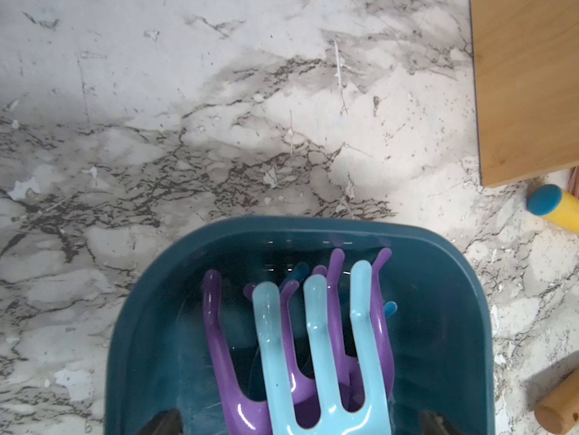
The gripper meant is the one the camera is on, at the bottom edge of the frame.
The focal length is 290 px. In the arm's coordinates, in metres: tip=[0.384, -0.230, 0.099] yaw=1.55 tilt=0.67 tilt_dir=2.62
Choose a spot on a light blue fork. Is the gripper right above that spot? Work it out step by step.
Light blue fork: at (321, 401)
Spot straight below the gripper: (272, 396)
Error right in the image ~ 0.021 m
Error up in the image ~ -0.003 m
Image right, in the arm's axes = (cos(yaw), sin(yaw)) = (cos(1.55), sin(1.55)) = (0.021, 1.000)
Image up, in the arm's axes = (-sin(yaw), cos(yaw)) = (-1.000, 0.021)
Move = error right * image right + error up * image up = 0.021 * (0.021, 1.000) + (-0.003) * (-1.000, 0.021) = (0.003, 0.021) m
New position = tip + move = (0.384, -0.230) + (0.003, 0.021) = (0.387, -0.209) m
Length of the move = sqrt(0.003**2 + 0.021**2) = 0.021 m
Lined up (within 0.02 m)? 0.021 >= 0.02, so no
